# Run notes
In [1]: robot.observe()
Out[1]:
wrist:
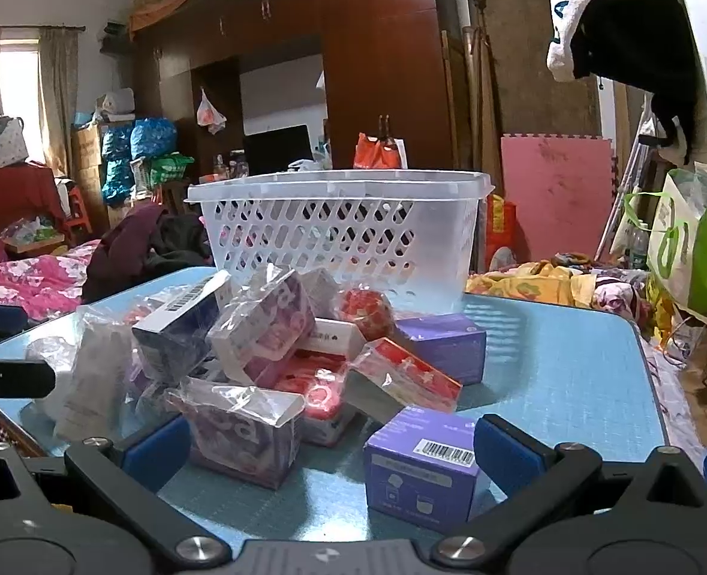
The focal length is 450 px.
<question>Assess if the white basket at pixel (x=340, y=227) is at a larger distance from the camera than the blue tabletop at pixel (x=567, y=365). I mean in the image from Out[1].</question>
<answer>yes</answer>
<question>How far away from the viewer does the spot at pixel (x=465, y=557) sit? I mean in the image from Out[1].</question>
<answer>5 cm</answer>
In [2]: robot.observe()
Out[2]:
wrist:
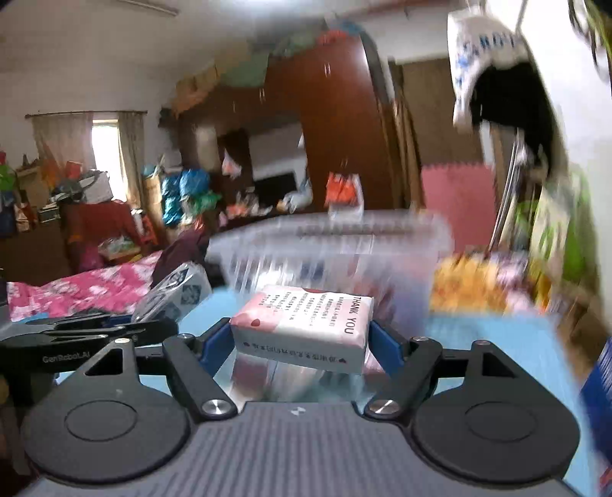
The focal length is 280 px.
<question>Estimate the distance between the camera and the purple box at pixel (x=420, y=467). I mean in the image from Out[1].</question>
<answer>17 cm</answer>
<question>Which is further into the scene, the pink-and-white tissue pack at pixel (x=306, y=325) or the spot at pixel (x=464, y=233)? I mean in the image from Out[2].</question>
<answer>the spot at pixel (x=464, y=233)</answer>
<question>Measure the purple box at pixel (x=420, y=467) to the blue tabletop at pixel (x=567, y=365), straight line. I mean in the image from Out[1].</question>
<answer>20 cm</answer>
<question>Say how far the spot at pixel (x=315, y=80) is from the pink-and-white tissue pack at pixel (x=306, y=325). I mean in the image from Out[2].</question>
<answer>278 cm</answer>
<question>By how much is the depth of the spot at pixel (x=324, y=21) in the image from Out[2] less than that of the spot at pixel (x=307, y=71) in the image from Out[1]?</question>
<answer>80 cm</answer>
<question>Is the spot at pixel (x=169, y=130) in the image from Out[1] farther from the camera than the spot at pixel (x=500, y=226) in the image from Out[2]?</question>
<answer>yes</answer>
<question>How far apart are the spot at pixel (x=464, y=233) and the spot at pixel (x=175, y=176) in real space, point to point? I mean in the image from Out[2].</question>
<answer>337 cm</answer>
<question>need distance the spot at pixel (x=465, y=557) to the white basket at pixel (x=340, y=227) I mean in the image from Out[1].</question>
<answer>33 cm</answer>
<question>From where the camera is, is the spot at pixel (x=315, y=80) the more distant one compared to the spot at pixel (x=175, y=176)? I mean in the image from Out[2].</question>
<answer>no</answer>
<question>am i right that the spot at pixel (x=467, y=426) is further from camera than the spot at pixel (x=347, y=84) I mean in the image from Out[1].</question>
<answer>no</answer>
